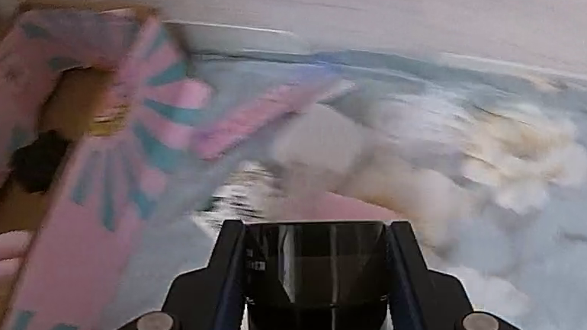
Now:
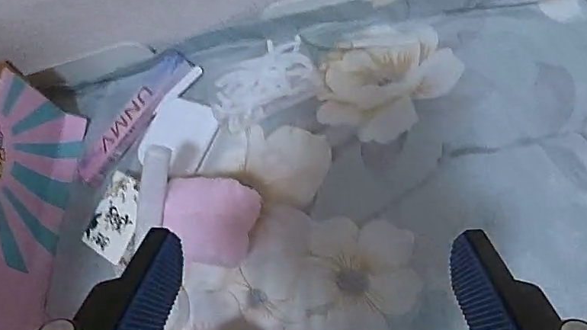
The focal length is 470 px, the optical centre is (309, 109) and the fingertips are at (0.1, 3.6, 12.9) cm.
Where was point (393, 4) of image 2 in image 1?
[551, 93]
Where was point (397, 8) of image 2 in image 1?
[551, 96]
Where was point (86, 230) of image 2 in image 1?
[199, 210]
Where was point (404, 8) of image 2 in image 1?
[556, 98]
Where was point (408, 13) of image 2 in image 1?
[557, 103]
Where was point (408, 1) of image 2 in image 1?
[562, 94]
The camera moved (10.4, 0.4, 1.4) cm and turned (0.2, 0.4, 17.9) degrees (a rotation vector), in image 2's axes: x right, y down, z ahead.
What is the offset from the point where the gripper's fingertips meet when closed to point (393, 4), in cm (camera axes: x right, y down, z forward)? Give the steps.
Same point in image 1: (551, 93)
Lens distortion: too large to triangulate
Depth by eye ≈ 29.9 cm
Right of the camera ≈ 5.5 cm
Down from the camera ≈ -6.8 cm
From the fingertips = (right, down, depth) - fingertips = (5.5, -6.8, 29.9) - (0.1, 3.6, 12.9) = (5.4, -10.4, 17.0) cm
Between the fingers? no
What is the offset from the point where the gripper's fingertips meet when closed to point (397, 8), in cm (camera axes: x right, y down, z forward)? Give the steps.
Same point in image 1: (551, 96)
Lens distortion: too large to triangulate
Depth by eye ≈ 30.3 cm
Right of the camera ≈ 5.8 cm
Down from the camera ≈ -6.7 cm
From the fingertips = (right, down, depth) - fingertips = (5.8, -6.7, 30.3) - (0.1, 3.6, 12.9) = (5.7, -10.3, 17.4) cm
Between the fingers? no
